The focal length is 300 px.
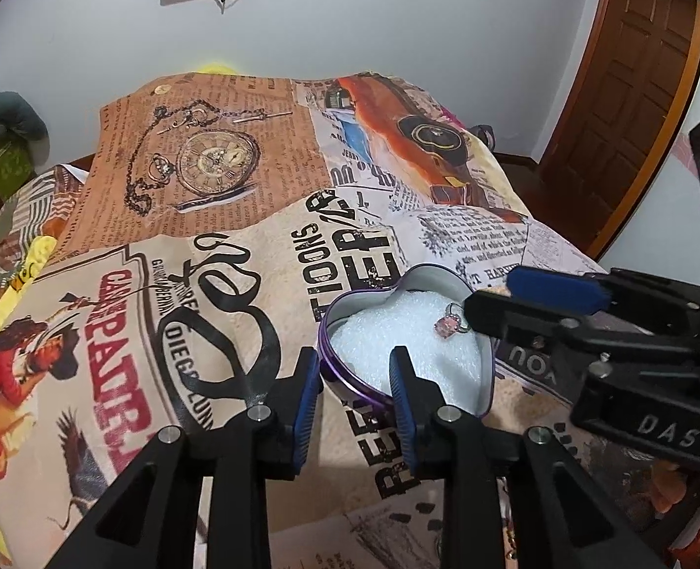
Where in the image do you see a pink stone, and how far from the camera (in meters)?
[448, 324], 0.169 meters

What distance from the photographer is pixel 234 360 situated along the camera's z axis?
0.166 metres

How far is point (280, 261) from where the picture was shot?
0.214 meters

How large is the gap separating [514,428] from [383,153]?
457 millimetres

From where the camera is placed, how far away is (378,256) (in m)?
0.219

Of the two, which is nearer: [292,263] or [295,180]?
[292,263]

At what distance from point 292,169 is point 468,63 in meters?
1.426

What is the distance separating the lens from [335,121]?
1.566 ft

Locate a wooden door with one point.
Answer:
[640, 85]

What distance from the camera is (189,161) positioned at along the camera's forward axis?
0.369 metres

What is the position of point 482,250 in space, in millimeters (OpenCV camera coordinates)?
(117, -30, 248)

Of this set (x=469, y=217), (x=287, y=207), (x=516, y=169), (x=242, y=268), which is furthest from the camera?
(x=516, y=169)

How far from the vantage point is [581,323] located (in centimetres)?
8.3

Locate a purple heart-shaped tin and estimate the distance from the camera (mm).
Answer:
[328,356], 145 mm

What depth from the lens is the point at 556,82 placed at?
4.233 ft

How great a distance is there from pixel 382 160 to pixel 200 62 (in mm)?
1036

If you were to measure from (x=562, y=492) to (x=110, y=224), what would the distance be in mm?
467

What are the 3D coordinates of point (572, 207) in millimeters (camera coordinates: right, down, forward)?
(1457, -499, 1543)

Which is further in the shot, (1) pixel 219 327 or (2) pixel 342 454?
(1) pixel 219 327

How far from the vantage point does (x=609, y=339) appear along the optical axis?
69 mm
